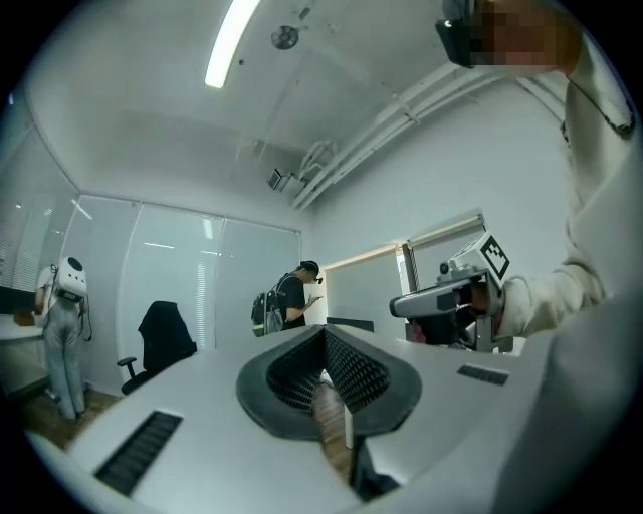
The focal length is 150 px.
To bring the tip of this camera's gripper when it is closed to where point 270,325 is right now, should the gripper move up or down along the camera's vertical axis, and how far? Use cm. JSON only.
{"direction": "down", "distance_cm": 52.7}

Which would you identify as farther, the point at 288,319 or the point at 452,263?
the point at 288,319

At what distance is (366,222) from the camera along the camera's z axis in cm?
168.8

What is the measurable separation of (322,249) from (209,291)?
1579 millimetres

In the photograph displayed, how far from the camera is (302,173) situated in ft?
6.662

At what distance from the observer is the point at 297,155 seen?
7.471 ft

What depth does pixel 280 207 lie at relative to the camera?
2.275m

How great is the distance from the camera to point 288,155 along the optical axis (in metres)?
2.297

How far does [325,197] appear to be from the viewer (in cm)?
242.2

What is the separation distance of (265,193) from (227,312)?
176.0 centimetres

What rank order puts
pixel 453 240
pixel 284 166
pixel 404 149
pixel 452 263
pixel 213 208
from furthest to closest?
pixel 284 166, pixel 213 208, pixel 404 149, pixel 453 240, pixel 452 263

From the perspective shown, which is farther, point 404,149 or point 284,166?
point 284,166

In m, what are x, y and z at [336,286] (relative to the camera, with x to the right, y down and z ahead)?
(0.212, 0.446, 2.116)

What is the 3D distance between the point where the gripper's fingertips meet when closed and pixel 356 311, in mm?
1832

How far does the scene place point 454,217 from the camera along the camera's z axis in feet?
3.158

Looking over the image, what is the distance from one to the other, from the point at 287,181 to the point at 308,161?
1.464ft

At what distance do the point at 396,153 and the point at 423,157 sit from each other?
0.354m

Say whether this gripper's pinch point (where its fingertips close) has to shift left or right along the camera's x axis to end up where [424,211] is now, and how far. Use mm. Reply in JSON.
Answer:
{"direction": "right", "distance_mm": 910}

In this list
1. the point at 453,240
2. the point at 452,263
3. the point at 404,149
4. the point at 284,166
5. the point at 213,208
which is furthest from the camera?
the point at 284,166

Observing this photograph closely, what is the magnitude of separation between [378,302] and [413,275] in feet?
1.560

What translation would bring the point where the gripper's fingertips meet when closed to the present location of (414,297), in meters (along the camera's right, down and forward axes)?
(0.104, -0.002, 0.053)

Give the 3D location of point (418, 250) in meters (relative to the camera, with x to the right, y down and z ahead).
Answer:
(0.947, -0.046, 1.334)

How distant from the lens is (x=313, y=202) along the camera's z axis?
2627 millimetres

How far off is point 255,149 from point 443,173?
8.707ft

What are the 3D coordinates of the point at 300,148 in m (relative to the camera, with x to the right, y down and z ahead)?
(-0.318, -1.701, 2.112)

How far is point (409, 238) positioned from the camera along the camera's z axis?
133.2cm

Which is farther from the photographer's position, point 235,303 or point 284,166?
point 284,166
